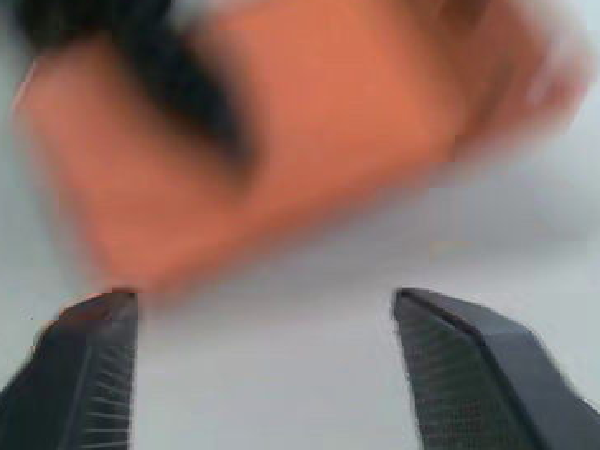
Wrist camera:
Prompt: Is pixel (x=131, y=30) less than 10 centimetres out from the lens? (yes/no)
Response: No.

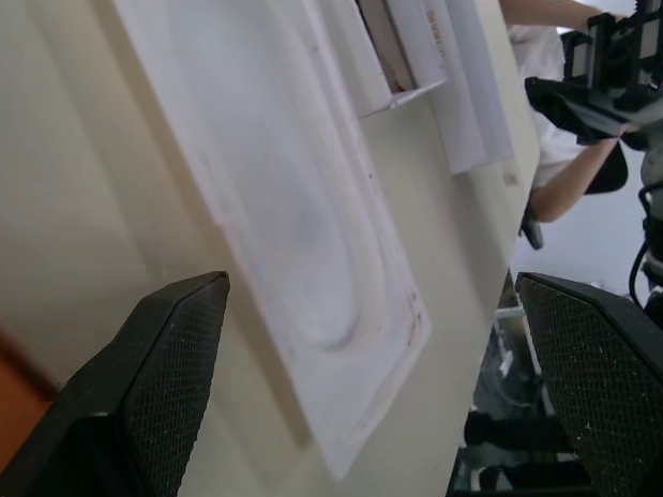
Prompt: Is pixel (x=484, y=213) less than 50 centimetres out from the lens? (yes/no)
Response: Yes.

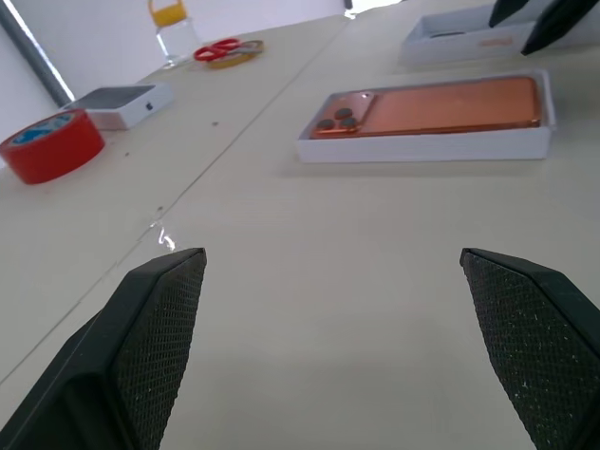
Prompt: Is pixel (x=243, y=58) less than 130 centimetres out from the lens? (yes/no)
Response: Yes.

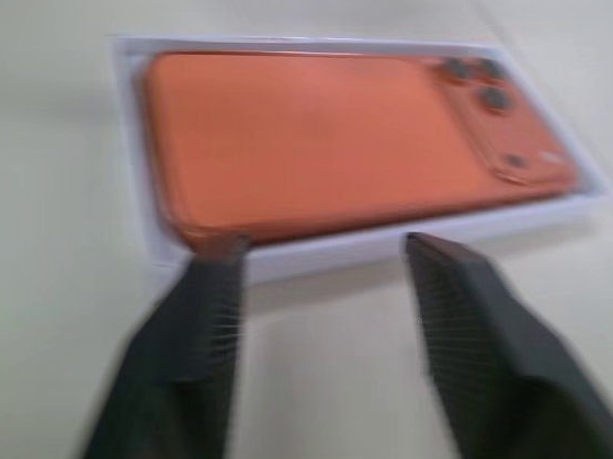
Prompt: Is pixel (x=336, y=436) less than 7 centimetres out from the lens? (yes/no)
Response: No.

